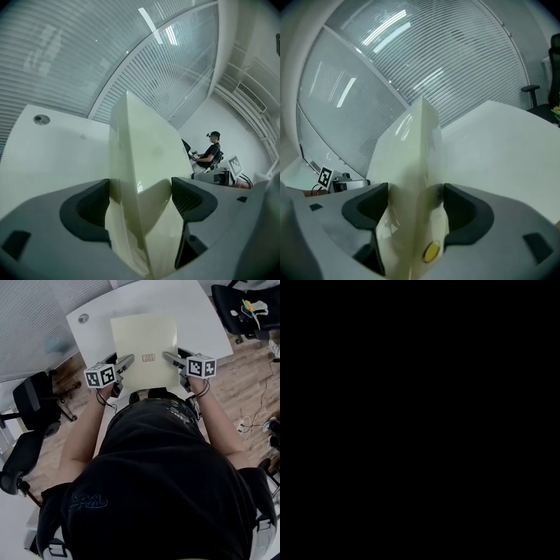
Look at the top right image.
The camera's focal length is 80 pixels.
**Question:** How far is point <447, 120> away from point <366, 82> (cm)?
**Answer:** 60.4

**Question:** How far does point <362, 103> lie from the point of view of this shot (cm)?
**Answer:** 48.1

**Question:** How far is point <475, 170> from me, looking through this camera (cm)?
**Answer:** 21.0

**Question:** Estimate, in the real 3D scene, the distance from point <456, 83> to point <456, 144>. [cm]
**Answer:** 36.9

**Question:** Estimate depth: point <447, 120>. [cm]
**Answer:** 54.3

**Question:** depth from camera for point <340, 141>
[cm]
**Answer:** 64.0

